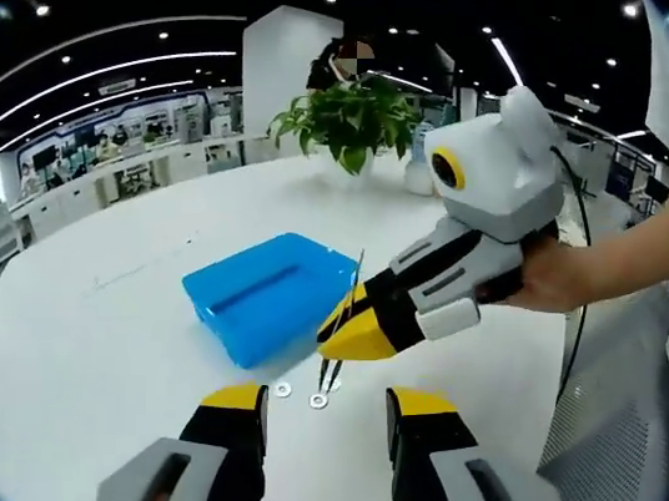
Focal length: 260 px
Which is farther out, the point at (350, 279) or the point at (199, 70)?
point at (199, 70)
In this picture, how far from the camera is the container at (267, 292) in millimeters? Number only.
328
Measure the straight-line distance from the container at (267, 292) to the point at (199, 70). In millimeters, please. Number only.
5299
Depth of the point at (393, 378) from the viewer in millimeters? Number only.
223
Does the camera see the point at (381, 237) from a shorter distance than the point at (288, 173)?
Yes
